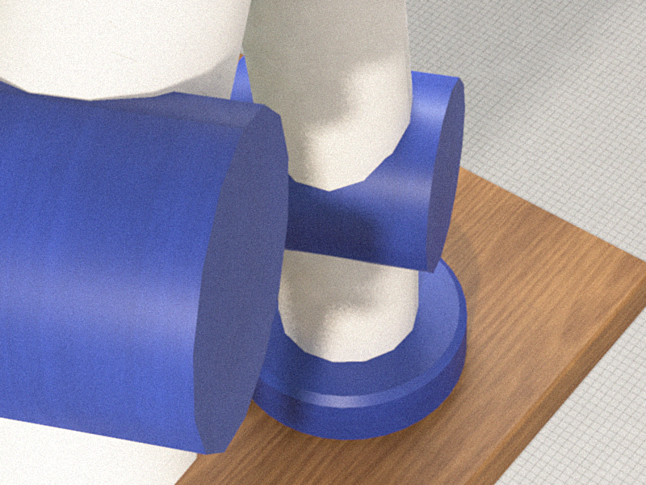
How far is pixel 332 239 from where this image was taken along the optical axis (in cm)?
91.9

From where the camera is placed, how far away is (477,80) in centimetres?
251.5

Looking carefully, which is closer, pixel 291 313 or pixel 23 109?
pixel 23 109

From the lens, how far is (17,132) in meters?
0.498

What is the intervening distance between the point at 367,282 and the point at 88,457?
1.423 feet

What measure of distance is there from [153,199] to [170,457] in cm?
10.0

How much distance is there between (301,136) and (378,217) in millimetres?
59

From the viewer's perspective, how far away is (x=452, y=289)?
3.387 ft

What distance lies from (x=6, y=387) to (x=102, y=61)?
0.284 feet

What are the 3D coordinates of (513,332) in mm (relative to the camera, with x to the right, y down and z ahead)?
(101, 48, 1057)

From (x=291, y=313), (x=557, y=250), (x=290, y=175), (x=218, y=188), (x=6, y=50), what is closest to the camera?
(x=218, y=188)

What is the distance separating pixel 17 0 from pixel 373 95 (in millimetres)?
341

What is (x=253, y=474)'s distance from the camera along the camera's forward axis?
1.002 metres

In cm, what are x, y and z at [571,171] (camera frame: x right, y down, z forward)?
(29.9, -8.5, 240.4)

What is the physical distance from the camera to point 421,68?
2533 mm

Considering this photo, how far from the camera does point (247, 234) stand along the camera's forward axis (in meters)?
0.518

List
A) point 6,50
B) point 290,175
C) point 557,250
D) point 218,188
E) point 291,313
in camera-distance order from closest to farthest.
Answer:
point 218,188, point 6,50, point 290,175, point 291,313, point 557,250

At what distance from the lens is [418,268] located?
925 mm

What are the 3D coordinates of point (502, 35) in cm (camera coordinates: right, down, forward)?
(23.1, -26.7, 256.9)

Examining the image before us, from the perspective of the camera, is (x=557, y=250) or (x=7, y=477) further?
(x=557, y=250)

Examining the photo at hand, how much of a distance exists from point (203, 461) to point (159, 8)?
20.40 inches

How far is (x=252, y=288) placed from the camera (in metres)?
0.534

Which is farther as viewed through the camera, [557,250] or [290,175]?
[557,250]
